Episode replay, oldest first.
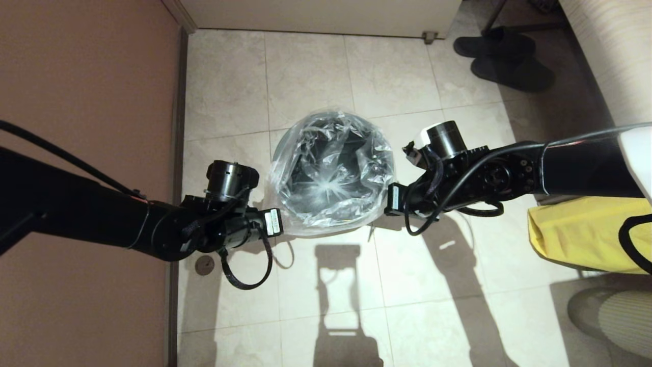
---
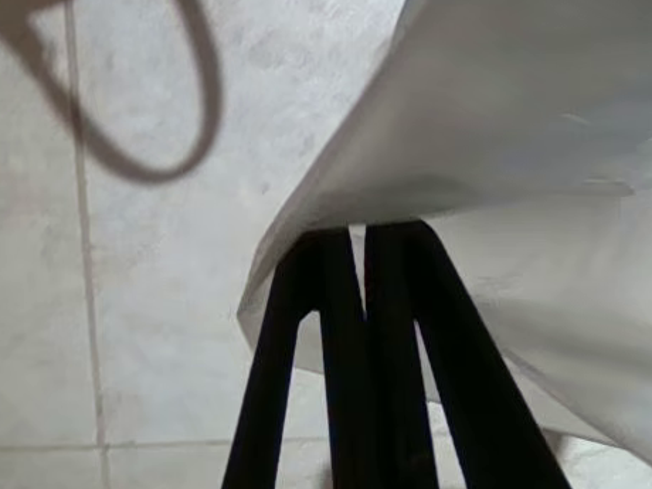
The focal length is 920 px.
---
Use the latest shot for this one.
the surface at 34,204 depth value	381 mm
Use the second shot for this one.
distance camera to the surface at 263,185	396 mm
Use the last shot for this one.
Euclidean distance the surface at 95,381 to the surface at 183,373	42 mm
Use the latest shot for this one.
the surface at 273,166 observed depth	393 mm
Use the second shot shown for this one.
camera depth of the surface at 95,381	430 mm
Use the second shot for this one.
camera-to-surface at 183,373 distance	439 mm
